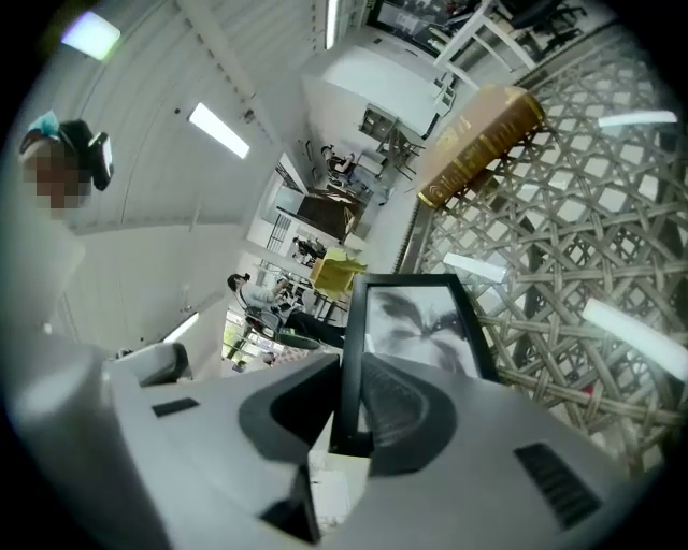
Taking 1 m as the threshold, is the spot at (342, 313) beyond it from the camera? Yes
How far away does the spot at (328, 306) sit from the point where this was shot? 3.59 m
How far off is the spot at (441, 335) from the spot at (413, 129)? 3.76 m
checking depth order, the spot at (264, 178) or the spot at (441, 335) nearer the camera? The spot at (441, 335)
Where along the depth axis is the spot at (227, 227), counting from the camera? 2.79 m
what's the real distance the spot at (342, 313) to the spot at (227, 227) 2.89 m
